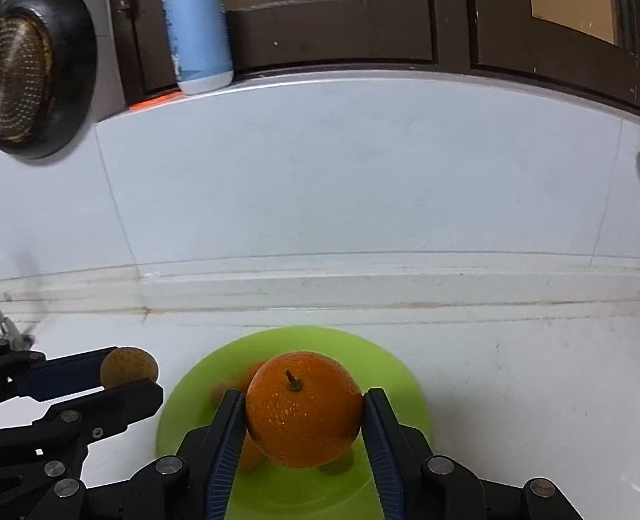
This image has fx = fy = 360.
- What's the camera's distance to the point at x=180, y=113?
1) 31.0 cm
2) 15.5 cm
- 1
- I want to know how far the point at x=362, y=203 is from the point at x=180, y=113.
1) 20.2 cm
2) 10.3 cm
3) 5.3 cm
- 1
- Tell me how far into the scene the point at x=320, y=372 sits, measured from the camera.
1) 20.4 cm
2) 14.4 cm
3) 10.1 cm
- 3
